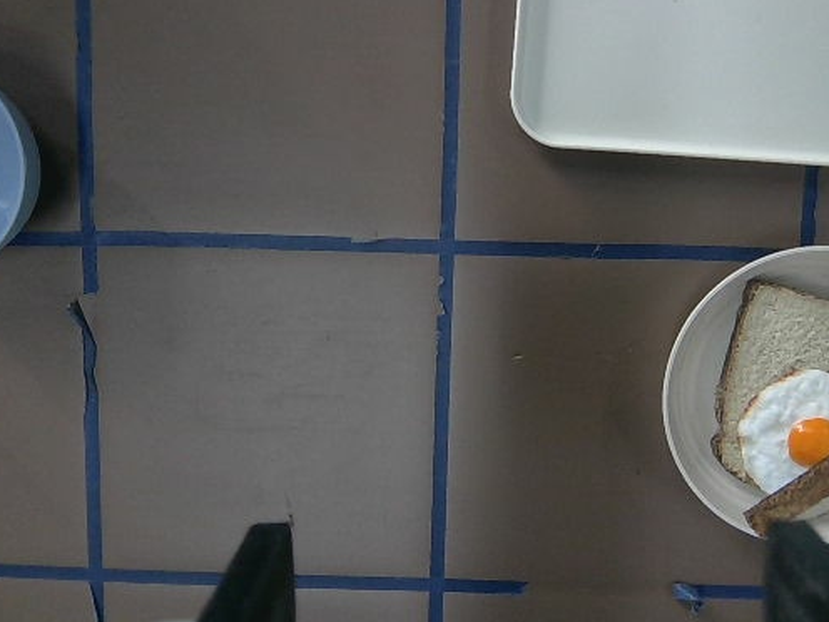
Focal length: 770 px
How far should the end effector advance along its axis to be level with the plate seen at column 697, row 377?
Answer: About 13.9 inches
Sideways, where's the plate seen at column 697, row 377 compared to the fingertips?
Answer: 5.6 inches right
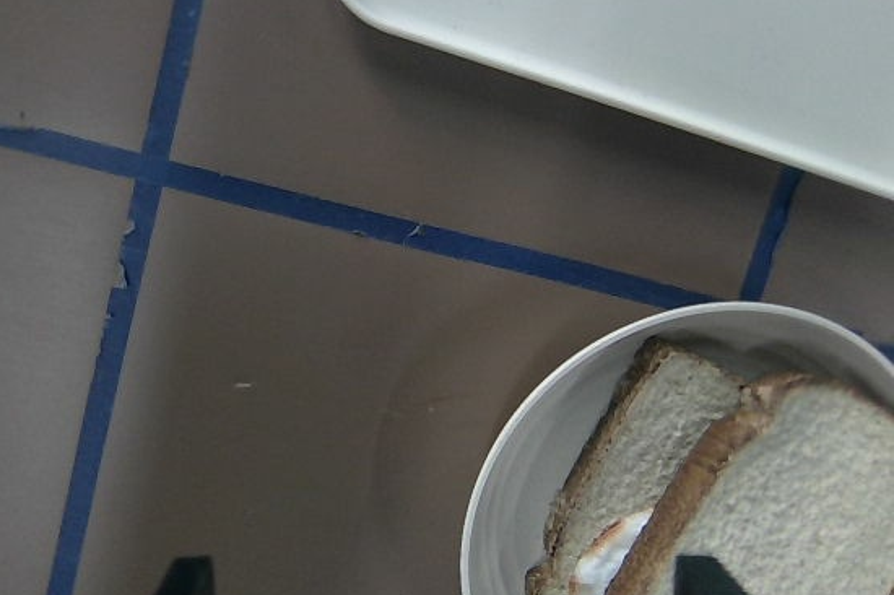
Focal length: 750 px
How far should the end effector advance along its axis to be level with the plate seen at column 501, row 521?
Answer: About 5.5 inches
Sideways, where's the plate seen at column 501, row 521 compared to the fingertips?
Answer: 1.4 inches right
